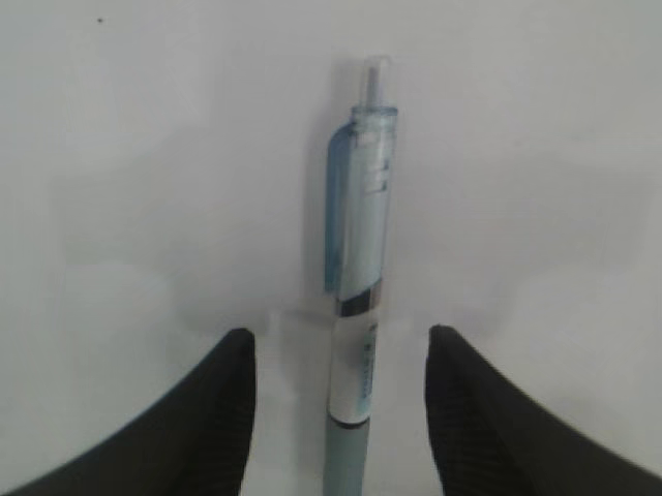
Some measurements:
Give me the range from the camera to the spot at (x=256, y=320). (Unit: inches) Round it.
The depth is 5 in.
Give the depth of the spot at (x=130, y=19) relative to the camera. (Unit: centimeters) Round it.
The camera is 12 cm from the spot at (x=130, y=19).
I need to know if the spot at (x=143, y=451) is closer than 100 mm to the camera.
Yes.
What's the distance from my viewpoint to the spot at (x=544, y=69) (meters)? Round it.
0.12 m.
